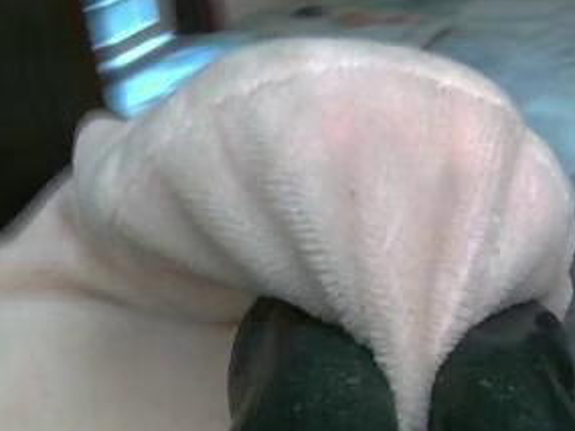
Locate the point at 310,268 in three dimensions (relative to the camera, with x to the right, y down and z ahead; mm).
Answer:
(2, 5, 76)

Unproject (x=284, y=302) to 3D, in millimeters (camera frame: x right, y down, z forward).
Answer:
(0, 9, 80)

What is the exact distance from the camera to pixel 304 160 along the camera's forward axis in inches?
3.17

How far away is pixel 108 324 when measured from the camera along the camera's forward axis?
12.3 centimetres

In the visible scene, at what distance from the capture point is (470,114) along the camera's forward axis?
0.087 m

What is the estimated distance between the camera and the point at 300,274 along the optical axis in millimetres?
77

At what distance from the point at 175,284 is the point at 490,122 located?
0.046 meters

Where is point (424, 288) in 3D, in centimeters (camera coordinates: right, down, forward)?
(1.2, 0.7, 7.3)

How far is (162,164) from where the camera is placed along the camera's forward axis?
3.52 inches

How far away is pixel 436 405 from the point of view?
67mm

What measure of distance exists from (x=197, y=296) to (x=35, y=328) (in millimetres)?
35

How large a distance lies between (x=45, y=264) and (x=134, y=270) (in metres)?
0.021

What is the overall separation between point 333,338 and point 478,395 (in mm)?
14

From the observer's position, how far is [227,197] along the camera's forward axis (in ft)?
0.275

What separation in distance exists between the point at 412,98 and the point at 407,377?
1.23 inches

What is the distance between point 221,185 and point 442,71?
0.028 metres

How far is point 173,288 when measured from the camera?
0.361 feet

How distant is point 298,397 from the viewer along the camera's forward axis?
65 mm
